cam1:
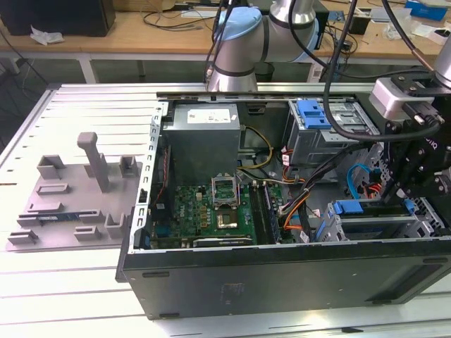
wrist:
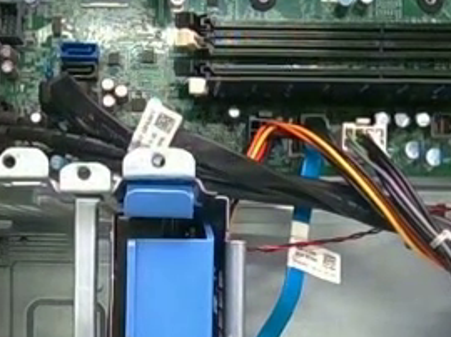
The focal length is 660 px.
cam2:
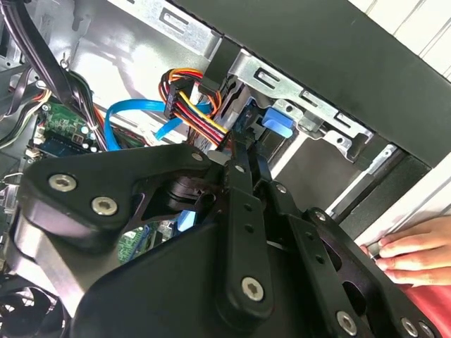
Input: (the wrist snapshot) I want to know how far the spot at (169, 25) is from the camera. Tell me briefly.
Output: The spot at (169, 25) sits about 31.3 cm away.
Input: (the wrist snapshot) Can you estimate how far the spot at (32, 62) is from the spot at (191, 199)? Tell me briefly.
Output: I'd say 17.6 cm.
